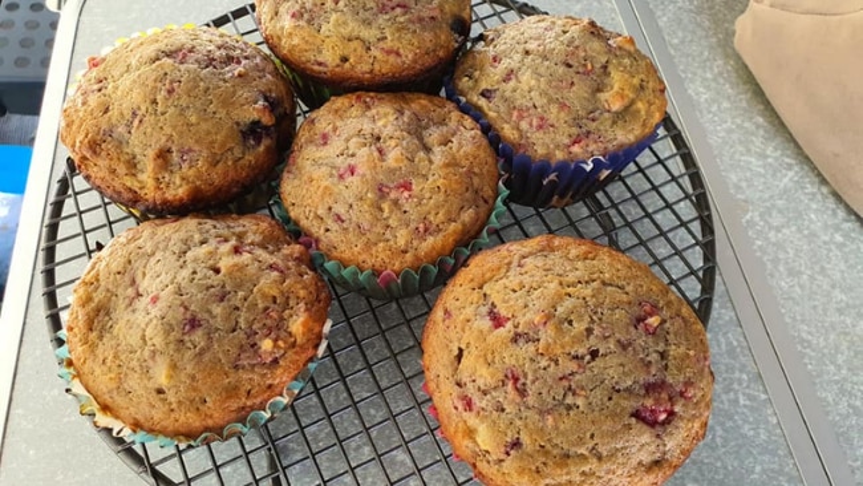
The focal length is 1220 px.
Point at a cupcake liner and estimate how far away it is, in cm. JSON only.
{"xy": [174, 441], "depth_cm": 34.5}
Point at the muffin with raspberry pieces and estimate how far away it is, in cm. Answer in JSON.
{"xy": [194, 327], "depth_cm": 34.1}
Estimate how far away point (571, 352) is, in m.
0.334
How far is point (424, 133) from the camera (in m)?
0.384
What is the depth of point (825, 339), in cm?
41.9
